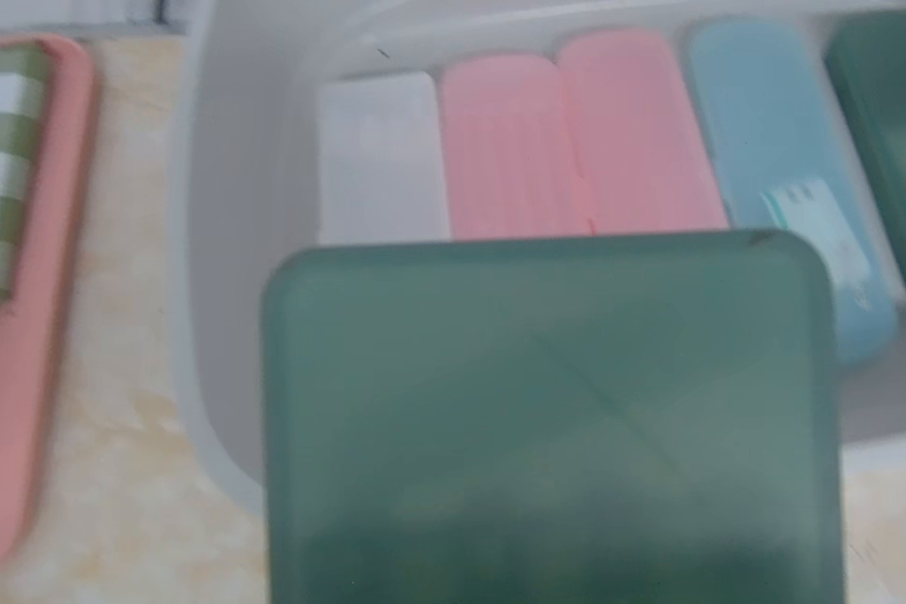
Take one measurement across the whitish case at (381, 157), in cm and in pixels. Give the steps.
Actual size ≈ 6.9 cm
Edge pixels: (317, 160), (442, 155)
Size in the image = sqrt((442 - 317)^2 + (160 - 155)^2) = 125 px
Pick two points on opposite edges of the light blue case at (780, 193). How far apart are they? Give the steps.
Actual size ≈ 6.9 cm
Edge pixels: (727, 209), (850, 173)
Size in the image = sqrt((850 - 727)^2 + (209 - 173)^2) = 128 px
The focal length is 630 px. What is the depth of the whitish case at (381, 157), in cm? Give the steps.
Depth = focal length * actual size / size in the image = 630 * 6.9 / 125 = 34.8 cm
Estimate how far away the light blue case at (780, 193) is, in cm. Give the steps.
Depth = focal length * actual size / size in the image = 630 * 6.9 / 128 = 34.0 cm
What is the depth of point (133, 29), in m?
0.412
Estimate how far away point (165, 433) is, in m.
0.316
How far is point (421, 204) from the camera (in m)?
0.339
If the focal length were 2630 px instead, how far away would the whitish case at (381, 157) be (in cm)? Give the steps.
Depth = focal length * actual size / size in the image = 2630 * 6.9 / 125 = 145.2 cm
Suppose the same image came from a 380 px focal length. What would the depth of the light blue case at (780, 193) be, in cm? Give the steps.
Depth = focal length * actual size / size in the image = 380 * 6.9 / 128 = 20.5 cm
